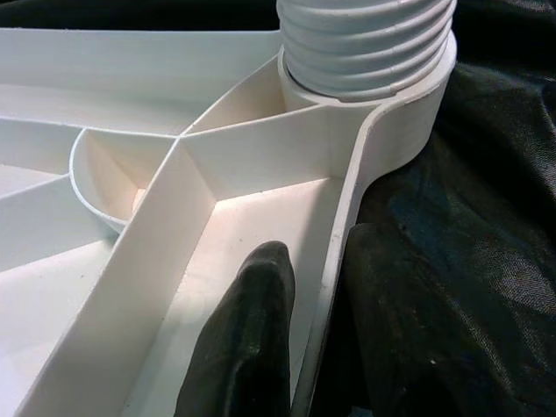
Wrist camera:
how far away is the spot at (304, 120) from the camera in this shot
A rough figure will do. Answer in a sentence.
From the viewpoint of this photo, the spot at (304, 120) is 12 centimeters away.
how far away is the spot at (59, 247) from the camera in this shot
A rough figure will do. Answer in a sentence.
From the viewpoint of this photo, the spot at (59, 247) is 16 centimeters away.
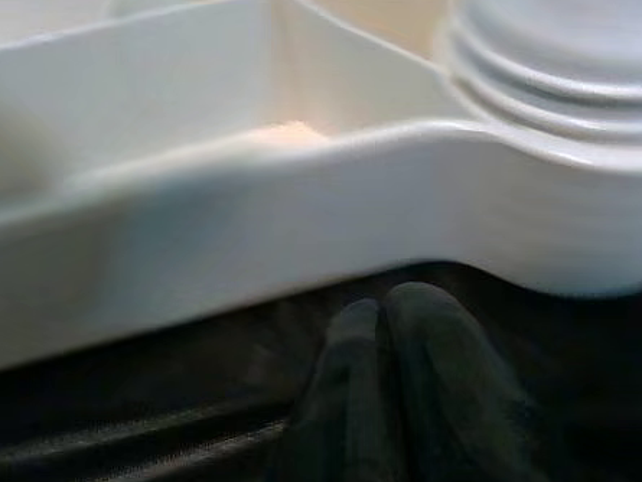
how far away is the spot at (587, 123) from the camera in this shot
A rough figure will do. Answer in a sentence.
From the viewpoint of this photo, the spot at (587, 123) is 9 centimeters away.
how far away is the spot at (194, 397) from the camera in this shot
A rough figure will do. Answer in a sentence.
From the viewpoint of this photo, the spot at (194, 397) is 12 centimeters away.
